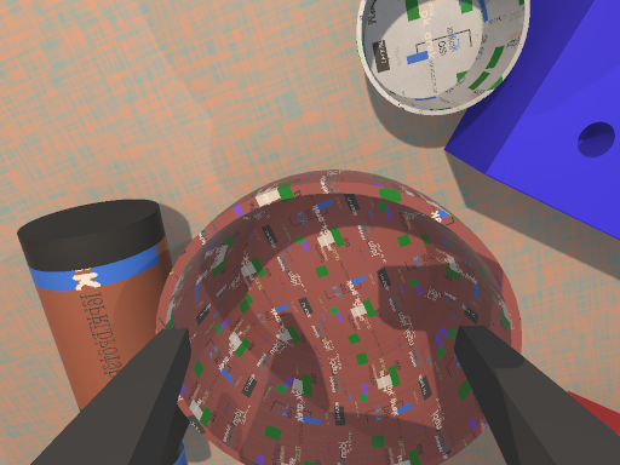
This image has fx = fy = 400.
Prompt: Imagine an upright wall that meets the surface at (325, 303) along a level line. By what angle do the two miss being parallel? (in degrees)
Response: 90

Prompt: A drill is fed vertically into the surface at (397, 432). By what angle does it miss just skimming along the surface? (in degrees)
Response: 6

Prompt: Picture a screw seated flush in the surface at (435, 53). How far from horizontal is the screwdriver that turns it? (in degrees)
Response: 90

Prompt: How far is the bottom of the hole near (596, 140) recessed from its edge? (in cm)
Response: 2

